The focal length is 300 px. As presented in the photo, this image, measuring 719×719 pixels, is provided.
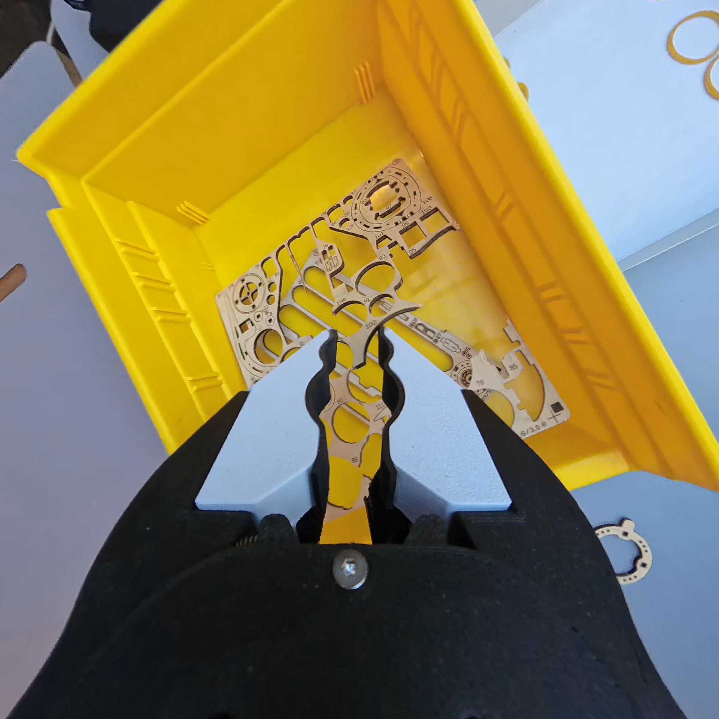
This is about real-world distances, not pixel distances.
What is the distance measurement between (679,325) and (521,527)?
0.220 metres

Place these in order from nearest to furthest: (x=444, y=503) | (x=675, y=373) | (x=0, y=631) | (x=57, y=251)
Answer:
(x=444, y=503), (x=675, y=373), (x=57, y=251), (x=0, y=631)

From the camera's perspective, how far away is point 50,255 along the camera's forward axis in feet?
0.997

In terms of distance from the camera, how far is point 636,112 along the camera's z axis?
0.605ft

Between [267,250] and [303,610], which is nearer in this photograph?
[303,610]

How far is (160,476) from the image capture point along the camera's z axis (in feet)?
0.228

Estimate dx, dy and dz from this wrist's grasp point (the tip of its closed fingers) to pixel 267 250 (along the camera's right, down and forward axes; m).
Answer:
(-0.072, -0.072, 0.085)

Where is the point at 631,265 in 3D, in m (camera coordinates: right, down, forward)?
(0.170, -0.059, 0.188)

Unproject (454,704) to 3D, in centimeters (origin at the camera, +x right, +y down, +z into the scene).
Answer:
(1.2, 4.3, 3.8)

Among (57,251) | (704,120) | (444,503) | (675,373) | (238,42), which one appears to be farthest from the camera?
(57,251)

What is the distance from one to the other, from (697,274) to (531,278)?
124mm

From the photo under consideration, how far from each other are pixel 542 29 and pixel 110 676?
327 mm

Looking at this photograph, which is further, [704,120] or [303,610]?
[704,120]

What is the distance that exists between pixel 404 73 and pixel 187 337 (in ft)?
0.671

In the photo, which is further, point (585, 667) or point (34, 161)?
point (34, 161)

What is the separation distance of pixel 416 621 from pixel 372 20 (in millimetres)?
260

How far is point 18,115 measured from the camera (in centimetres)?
29.8

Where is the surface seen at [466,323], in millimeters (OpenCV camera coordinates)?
(74, -25, 210)

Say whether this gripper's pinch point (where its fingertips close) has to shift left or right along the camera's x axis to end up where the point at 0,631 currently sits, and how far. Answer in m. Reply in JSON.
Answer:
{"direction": "left", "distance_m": 0.423}

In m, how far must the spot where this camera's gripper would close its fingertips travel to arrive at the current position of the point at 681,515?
0.246

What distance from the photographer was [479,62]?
113 mm

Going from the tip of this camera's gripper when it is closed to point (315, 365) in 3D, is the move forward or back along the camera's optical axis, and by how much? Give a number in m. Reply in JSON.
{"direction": "back", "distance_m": 0.046}

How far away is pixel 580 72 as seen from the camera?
188 mm

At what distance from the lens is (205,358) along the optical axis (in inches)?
7.75

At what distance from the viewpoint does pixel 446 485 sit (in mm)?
67

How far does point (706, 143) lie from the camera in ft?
0.587
